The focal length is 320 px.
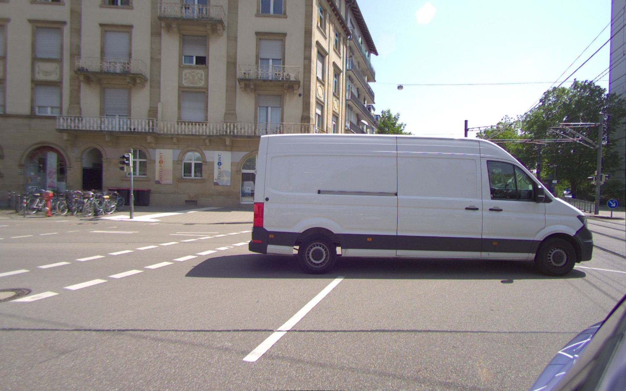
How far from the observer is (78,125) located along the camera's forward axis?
20.2m

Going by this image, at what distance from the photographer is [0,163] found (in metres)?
20.9

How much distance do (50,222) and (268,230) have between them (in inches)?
526

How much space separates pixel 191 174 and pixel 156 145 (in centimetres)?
287

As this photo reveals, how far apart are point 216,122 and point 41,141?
37.2ft

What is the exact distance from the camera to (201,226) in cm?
1382

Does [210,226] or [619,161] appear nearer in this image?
[210,226]

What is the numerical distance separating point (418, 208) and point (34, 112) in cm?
2556

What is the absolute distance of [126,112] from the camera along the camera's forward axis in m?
21.5

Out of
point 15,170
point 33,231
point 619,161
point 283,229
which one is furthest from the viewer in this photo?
point 619,161

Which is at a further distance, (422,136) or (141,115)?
(141,115)

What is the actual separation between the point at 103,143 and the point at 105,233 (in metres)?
12.9

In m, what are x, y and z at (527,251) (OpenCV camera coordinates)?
(4.03, 1.05, 5.98)

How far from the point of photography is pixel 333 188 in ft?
19.6

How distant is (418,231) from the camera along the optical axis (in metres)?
5.91

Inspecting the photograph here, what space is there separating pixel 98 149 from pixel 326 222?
21.0 meters

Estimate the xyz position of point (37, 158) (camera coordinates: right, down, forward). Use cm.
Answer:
(-1861, -216, 2216)

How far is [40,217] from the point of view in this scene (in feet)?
50.5

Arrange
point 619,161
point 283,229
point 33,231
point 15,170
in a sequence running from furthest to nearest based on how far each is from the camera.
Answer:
point 619,161 → point 15,170 → point 33,231 → point 283,229

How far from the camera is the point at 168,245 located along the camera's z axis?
28.1 ft

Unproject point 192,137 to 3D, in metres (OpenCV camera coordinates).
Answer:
(-7.56, -3.41, 21.02)

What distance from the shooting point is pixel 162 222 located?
15184 millimetres

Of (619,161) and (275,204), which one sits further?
(619,161)
